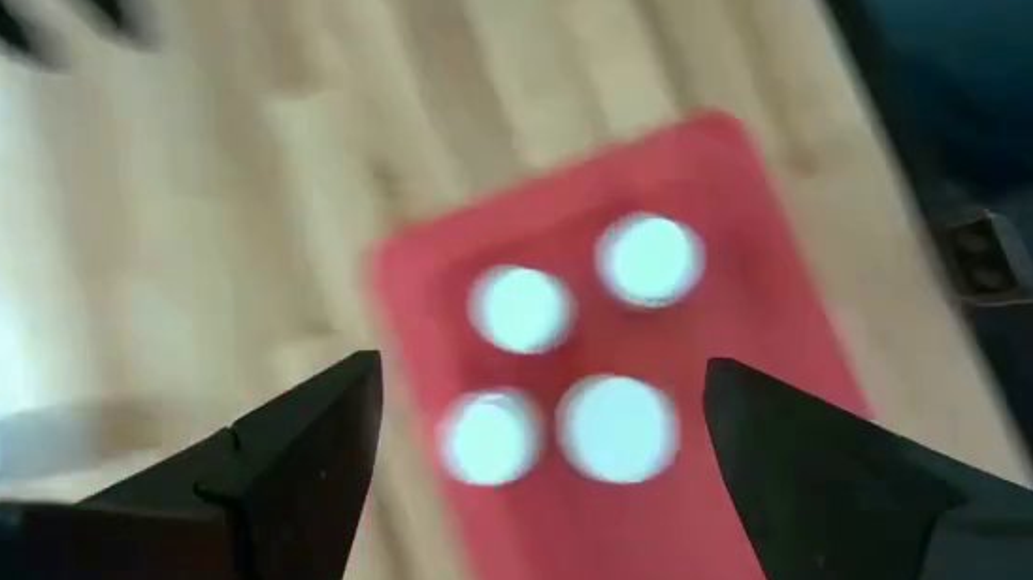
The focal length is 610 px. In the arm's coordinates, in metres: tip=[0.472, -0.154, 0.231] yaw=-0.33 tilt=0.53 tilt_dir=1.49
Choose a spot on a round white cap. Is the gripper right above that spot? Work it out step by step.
Round white cap: pixel (617, 418)
Where the gripper would land: (578, 388)
Offset right in the picture ~ 0.017 m
Offset up in the picture ~ -0.012 m
Picture right, in the arm's axes = (cos(yaw), sin(yaw)) = (cos(-0.33), sin(-0.33)) = (0.946, -0.324)
Picture up, in the arm's axes = (-sin(yaw), cos(yaw)) = (0.324, 0.946)
Move = offset right * picture right + offset up * picture up = 0.017 * (0.946, -0.324) + (-0.012) * (0.324, 0.946) = (0.012, -0.017) m
Goal = tip + move = (0.472, -0.154) + (0.012, -0.017) = (0.484, -0.171) m
Length of the move = sqrt(0.012**2 + (-0.017)**2) = 0.021 m
Lined up (within 0.02 m)? 0.021 >= 0.02, so no
